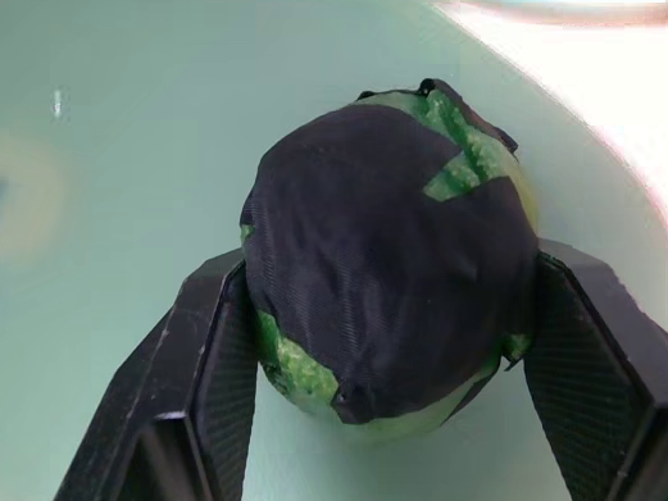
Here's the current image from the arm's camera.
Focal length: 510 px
dark green knobbly fruit position in the image: <389, 292>
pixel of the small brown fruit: Can't see any small brown fruit
lens-to-spot at pixel <439, 130> distance: 0.084 m
